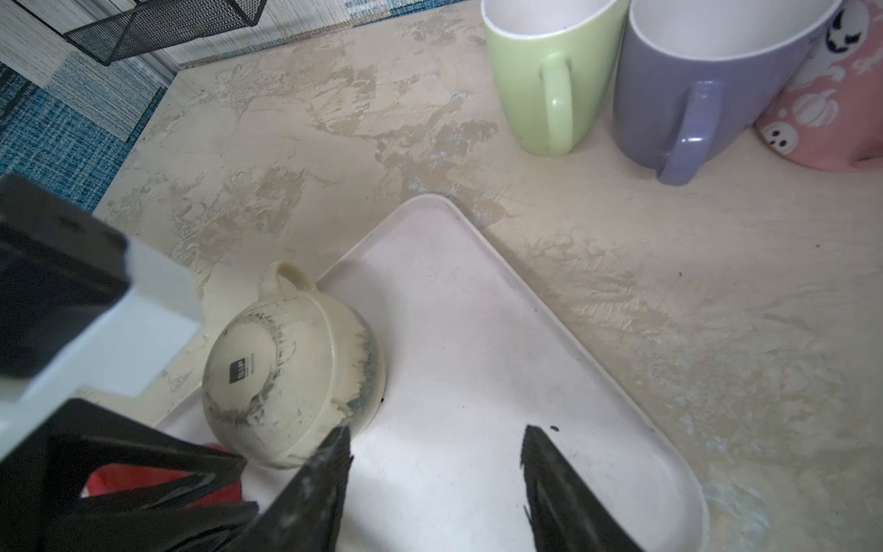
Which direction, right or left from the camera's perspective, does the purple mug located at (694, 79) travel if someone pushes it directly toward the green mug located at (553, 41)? left
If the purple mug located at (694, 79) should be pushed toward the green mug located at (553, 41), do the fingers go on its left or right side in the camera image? right
